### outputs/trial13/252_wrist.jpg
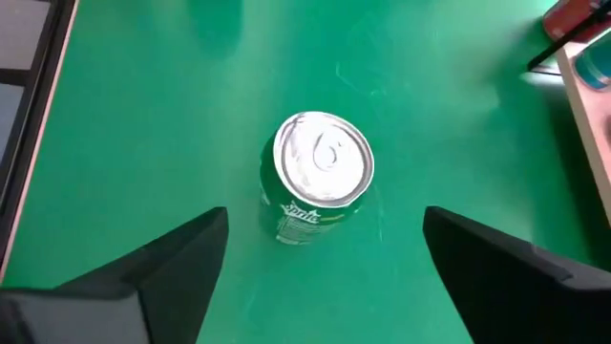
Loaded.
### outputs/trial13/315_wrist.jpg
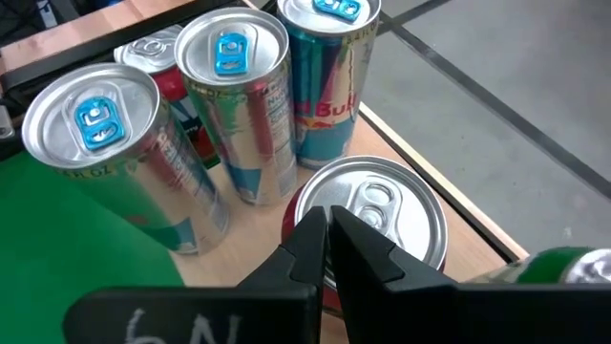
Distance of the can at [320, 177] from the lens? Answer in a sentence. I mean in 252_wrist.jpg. The depth is 0.16 meters.
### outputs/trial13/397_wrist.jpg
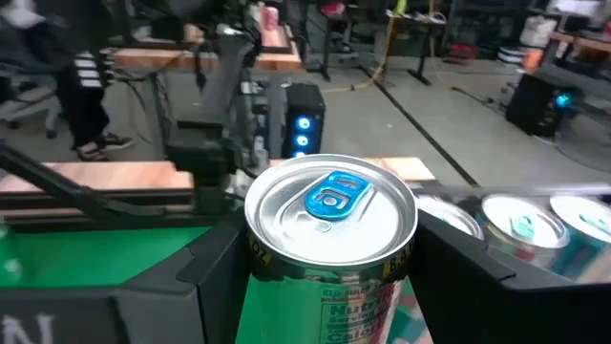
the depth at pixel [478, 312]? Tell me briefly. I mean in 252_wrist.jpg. Approximately 0.08 meters.
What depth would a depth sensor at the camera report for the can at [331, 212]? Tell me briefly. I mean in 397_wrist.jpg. 0.09 meters.
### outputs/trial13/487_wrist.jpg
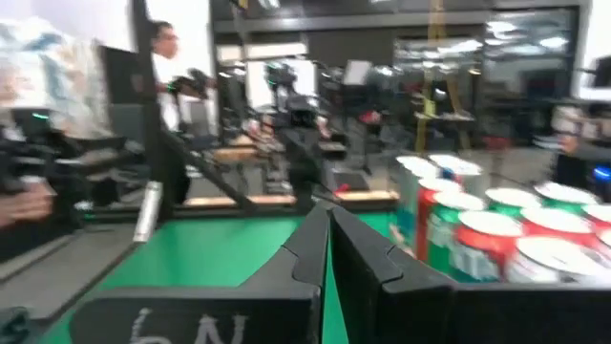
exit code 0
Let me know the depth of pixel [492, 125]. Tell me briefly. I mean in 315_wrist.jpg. 1.31 meters.
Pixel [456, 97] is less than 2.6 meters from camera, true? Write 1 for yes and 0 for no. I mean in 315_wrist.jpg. 1
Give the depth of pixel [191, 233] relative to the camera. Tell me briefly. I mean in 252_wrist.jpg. Somewhere near 0.08 meters.
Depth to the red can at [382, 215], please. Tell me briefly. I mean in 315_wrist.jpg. 0.11 meters, roughly.
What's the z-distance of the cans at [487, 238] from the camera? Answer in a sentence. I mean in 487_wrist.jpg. I'd estimate 0.30 meters.
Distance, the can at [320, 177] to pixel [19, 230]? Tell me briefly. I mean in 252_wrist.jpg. roughly 0.24 meters
